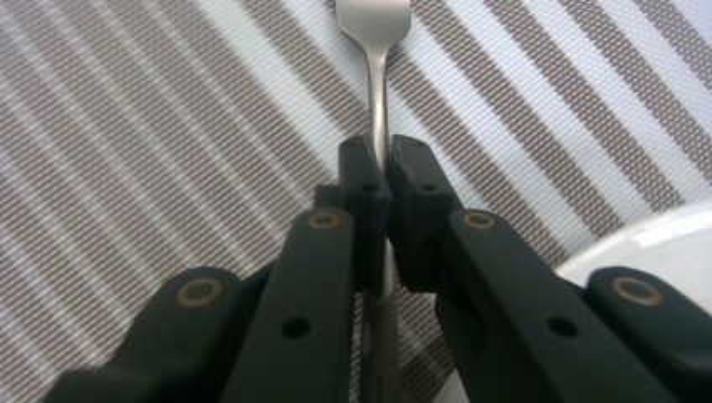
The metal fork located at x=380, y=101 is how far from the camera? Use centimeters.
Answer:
10.9
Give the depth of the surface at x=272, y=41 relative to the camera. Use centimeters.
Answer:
11.7
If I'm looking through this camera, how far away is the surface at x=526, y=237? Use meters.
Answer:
0.118
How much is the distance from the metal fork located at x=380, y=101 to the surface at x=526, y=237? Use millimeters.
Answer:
64
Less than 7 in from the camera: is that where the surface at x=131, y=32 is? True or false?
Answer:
True
